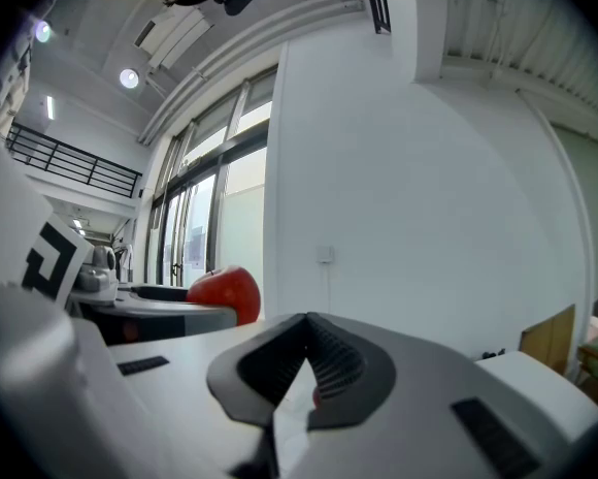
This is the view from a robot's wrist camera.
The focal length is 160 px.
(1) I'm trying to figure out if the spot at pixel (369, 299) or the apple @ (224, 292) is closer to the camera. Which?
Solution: The apple @ (224, 292)
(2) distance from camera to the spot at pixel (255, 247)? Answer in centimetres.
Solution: 131.2cm
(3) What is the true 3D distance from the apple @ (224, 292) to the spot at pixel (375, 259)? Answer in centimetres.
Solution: 65.3cm
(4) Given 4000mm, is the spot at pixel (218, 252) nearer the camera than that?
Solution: Yes
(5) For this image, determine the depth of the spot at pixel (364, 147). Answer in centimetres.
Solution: 72.0cm
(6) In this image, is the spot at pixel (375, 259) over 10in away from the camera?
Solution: Yes
